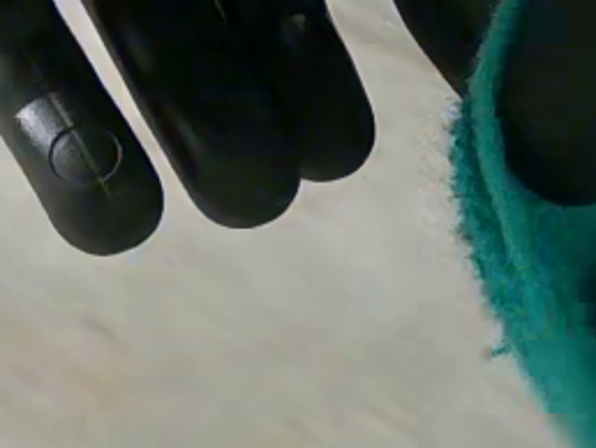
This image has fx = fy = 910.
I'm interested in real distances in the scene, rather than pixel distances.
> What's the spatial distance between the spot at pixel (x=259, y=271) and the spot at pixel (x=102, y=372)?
About 12.6 centimeters.
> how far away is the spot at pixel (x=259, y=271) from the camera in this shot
About 59.2 centimeters.
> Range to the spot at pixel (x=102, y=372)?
About 60.7 centimeters.
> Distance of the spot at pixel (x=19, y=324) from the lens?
About 63.8 centimeters.
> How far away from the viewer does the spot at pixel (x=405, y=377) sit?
About 54.0 centimeters.
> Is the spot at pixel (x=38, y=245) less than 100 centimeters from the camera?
Yes.
